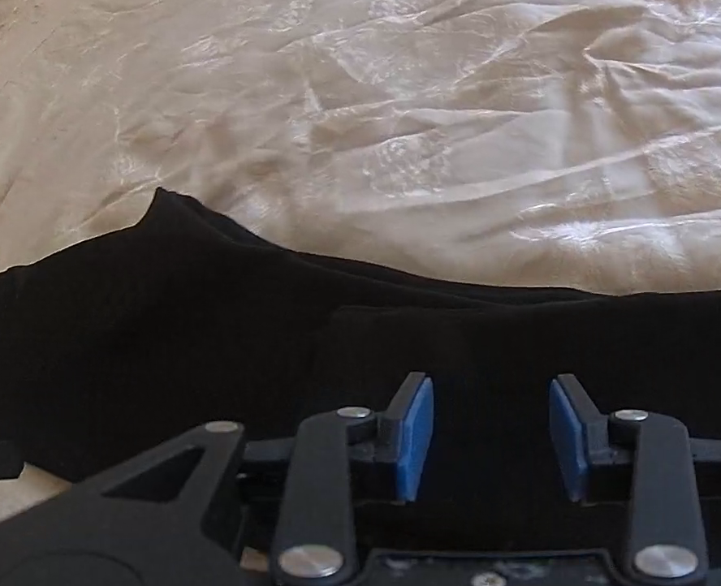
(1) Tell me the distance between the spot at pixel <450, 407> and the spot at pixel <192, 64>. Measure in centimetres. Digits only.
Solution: 44.3
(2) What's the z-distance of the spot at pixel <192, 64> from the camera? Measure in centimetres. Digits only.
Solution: 53.6
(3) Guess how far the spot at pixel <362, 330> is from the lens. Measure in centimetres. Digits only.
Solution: 27.3
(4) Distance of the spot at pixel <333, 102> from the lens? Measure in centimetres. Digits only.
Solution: 40.2
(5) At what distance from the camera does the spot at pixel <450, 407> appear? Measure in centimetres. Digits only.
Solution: 23.9
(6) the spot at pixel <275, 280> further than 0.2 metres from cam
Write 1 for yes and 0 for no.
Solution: 1
